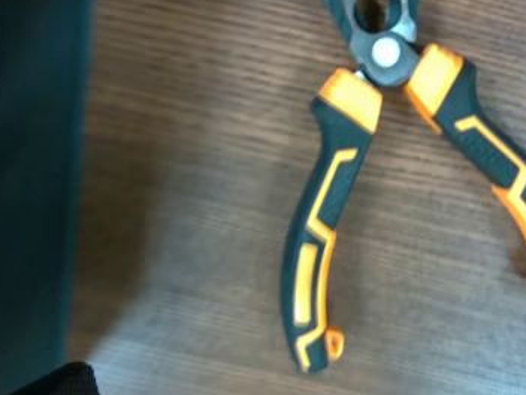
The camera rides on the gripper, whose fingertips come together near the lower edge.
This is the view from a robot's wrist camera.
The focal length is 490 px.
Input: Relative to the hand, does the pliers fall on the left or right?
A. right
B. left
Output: A. right
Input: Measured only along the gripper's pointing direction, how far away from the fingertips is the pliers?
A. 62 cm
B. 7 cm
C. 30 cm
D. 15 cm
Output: B. 7 cm
